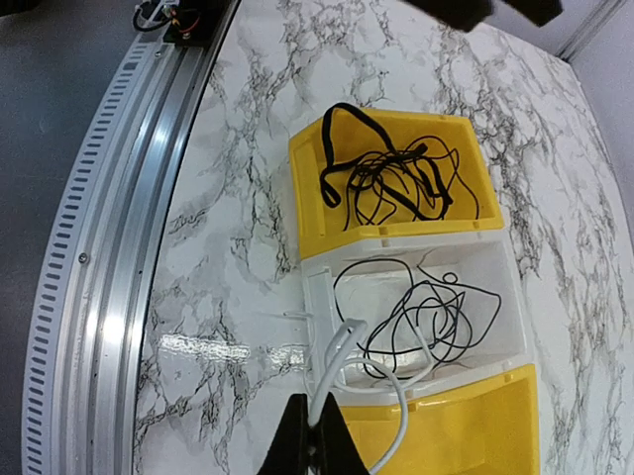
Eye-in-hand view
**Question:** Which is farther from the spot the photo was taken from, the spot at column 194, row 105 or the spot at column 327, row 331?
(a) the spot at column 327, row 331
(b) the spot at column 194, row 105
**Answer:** (b)

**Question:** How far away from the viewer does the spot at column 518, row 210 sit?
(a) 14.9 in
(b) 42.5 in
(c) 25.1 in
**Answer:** (a)

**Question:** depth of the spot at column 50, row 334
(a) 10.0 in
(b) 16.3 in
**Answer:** (a)

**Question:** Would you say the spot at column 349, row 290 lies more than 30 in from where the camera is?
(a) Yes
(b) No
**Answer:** (b)

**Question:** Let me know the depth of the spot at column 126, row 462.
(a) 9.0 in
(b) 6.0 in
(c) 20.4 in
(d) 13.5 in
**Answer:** (a)

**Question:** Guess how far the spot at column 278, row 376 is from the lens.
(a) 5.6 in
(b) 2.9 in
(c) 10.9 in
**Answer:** (c)

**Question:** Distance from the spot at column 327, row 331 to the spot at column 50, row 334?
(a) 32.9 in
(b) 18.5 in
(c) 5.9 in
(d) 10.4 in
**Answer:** (d)

